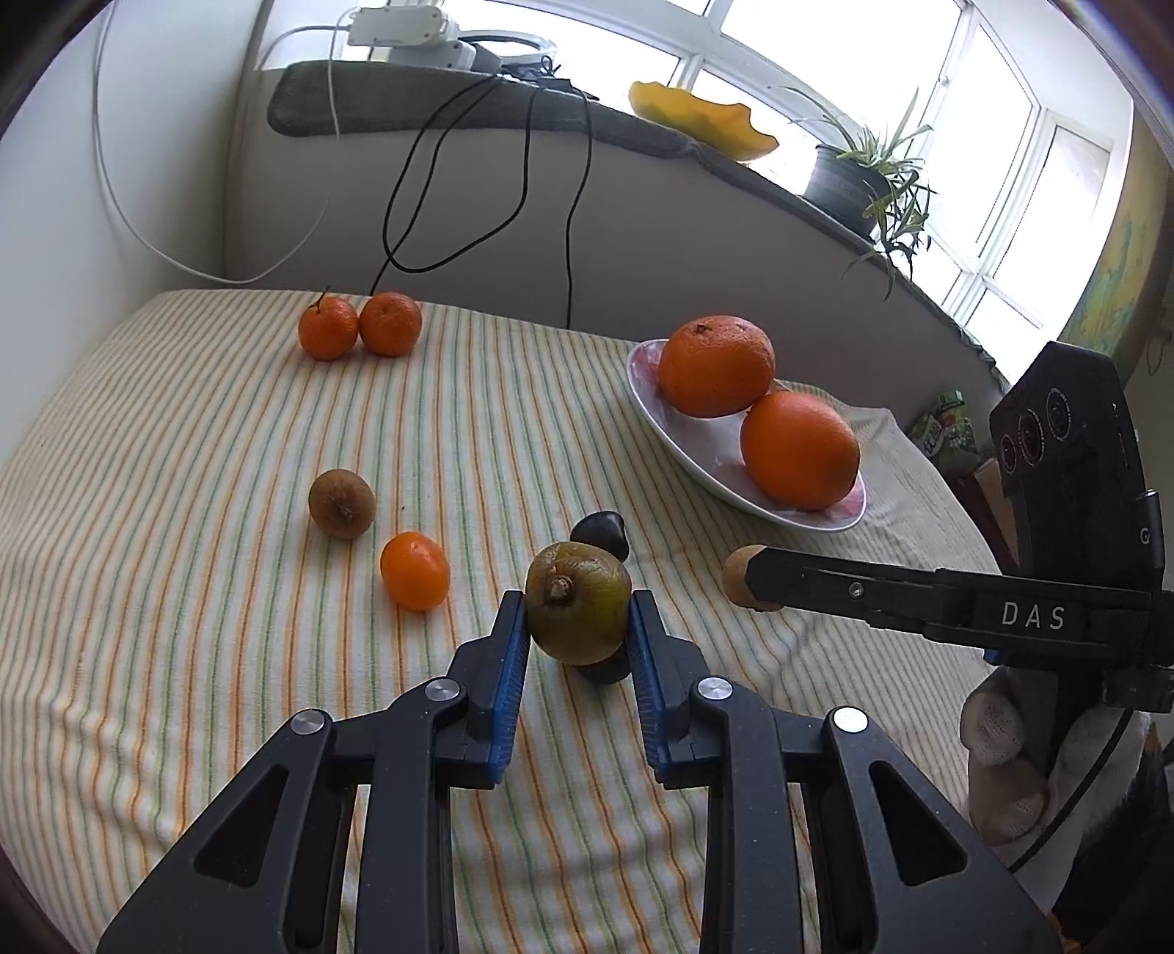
From the camera's view, which side of the wrinkled green fruit at (577, 588) should I push, left or right, to slide it away from the brown kiwi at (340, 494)?
A) left
B) right
A)
Suppose a light puff of air blows the brown kiwi slightly toward the camera's left. Do the brown kiwi and the wrinkled green fruit at (577, 588) end up closer together or further apart?
A) further apart
B) closer together
A)
